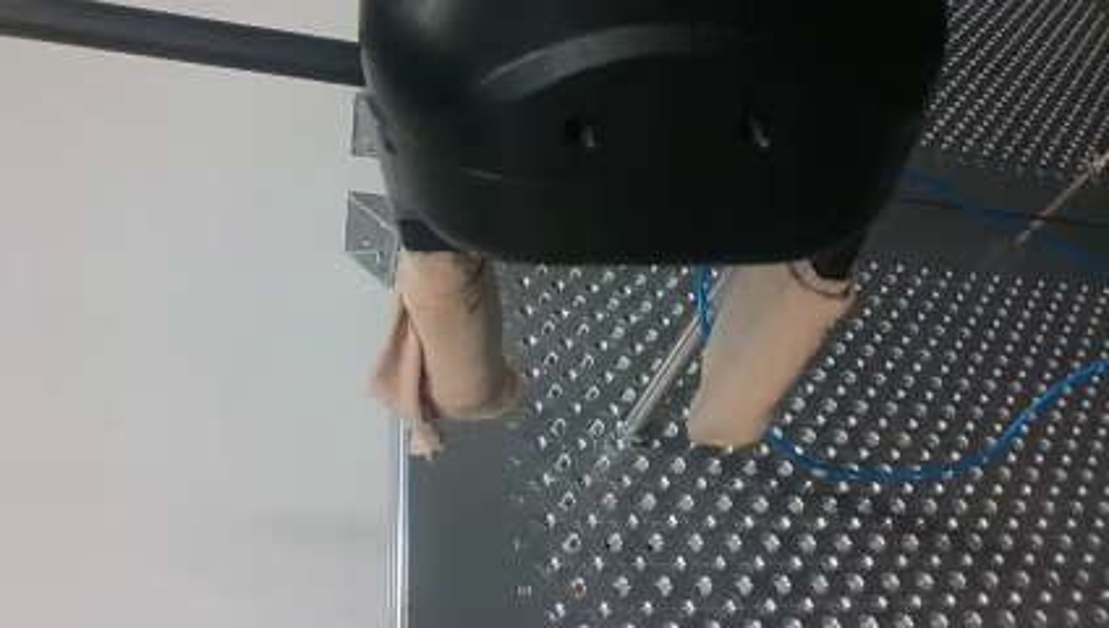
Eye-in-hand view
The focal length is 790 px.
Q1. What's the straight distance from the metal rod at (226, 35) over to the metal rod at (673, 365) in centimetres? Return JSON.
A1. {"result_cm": 39.6}

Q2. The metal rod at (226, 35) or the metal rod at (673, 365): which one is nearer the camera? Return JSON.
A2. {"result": "metal rod at (673, 365)"}

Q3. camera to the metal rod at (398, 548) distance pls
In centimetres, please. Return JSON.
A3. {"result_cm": 33.9}

